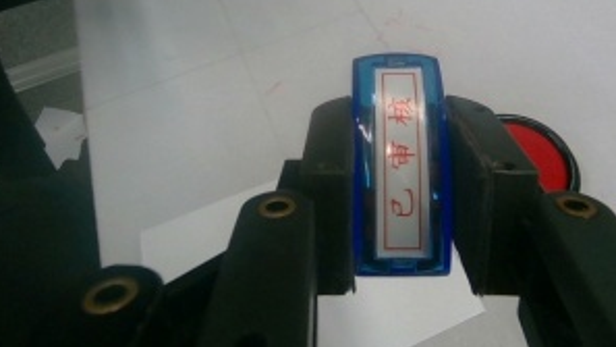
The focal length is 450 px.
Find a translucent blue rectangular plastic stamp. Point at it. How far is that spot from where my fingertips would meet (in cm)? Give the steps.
Where the fingertips would meet: at (393, 135), depth ≈ 11.2 cm
Translucent blue rectangular plastic stamp: at (403, 161), depth ≈ 8.8 cm
Forward = object depth - fingertip depth = 8.8 - 11.2 = -2.4 cm
Right of the fingertips ≈ 0.0 cm
Down from the fingertips ≈ 0.4 cm
Straight-line distance = √(forward² + right² + down²) = √((-2.4)² + 0.0² + 0.4²) = 2.4 cm
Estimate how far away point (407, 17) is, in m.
0.32
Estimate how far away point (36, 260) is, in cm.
24.5
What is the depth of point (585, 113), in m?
0.27
